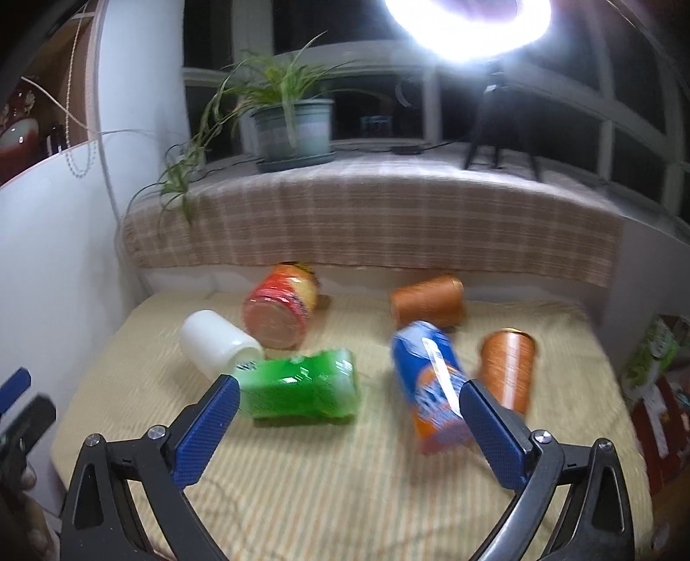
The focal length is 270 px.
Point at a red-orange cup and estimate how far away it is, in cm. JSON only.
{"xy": [280, 312], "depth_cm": 30.6}
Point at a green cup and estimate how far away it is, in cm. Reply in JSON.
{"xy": [299, 388], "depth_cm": 22.4}
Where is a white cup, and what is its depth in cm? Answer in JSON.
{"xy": [216, 345], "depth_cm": 25.6}
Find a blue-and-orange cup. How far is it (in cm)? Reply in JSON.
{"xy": [436, 388], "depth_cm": 20.4}
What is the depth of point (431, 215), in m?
0.313
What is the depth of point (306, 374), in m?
0.229
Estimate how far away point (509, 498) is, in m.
0.153
